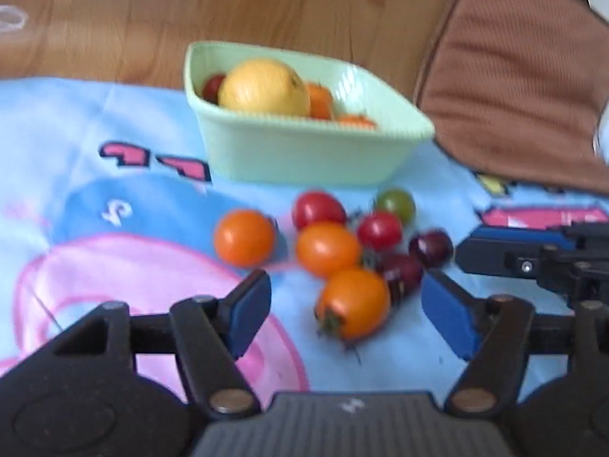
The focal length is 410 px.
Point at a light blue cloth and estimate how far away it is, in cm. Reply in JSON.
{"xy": [14, 180], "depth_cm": 18.1}
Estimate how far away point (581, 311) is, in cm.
8.7
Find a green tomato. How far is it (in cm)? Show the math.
Location: (395, 200)
Endpoints: (379, 195), (415, 214)
Span in the image = √((415 - 379)² + (214 - 195)²) = 41 px
True span ≈ 2.5 cm
Distance from the camera = focal length × true span / span in the image = 410 × 2.5 / 41 = 25.0 cm
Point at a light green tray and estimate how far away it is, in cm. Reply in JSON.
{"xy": [249, 146], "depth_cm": 23.4}
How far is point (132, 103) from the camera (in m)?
0.298
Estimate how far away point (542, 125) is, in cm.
54.6
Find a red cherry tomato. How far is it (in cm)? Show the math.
Location: (313, 205)
Endpoints: (291, 212), (341, 205)
Span in the image = √((341 - 291)² + (212 - 205)²) = 50 px
True span ≈ 2.8 cm
Distance from the camera = focal length × true span / span in the image = 410 × 2.8 / 50 = 23.0 cm
